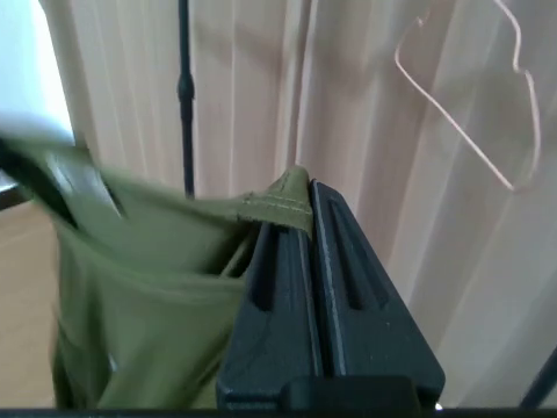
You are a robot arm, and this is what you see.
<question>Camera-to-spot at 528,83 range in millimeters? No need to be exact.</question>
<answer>Looks like 604 mm.</answer>
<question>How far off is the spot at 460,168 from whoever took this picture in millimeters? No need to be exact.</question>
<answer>I'd say 725 mm.</answer>
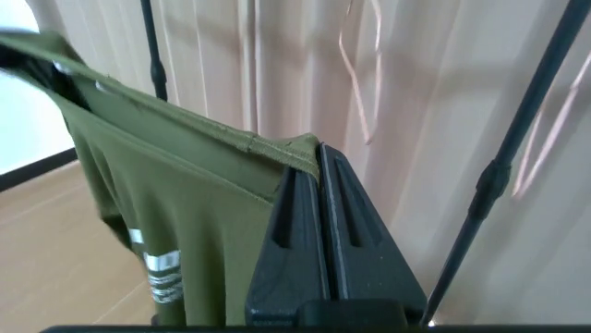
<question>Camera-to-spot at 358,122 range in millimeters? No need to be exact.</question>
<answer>Looks like 782 mm.</answer>
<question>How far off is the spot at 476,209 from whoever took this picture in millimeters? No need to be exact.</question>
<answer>I'd say 436 mm.</answer>
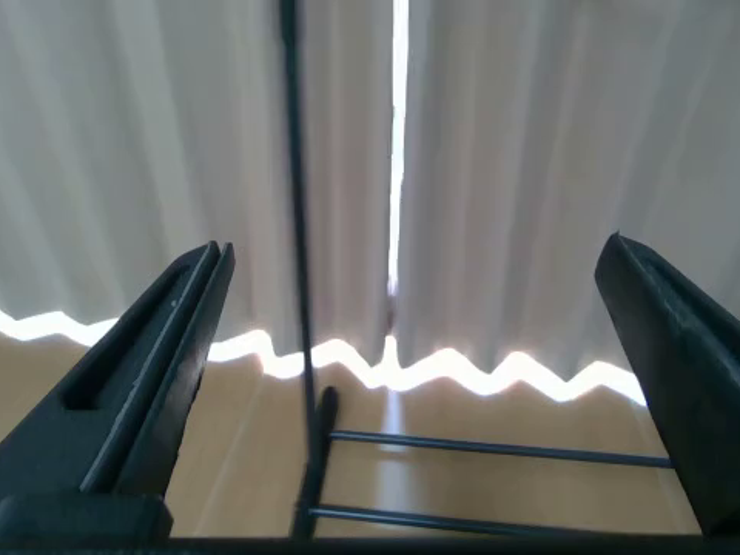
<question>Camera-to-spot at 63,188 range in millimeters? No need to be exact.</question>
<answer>Looks like 1025 mm.</answer>
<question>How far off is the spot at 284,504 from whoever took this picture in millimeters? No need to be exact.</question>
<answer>I'd say 868 mm.</answer>
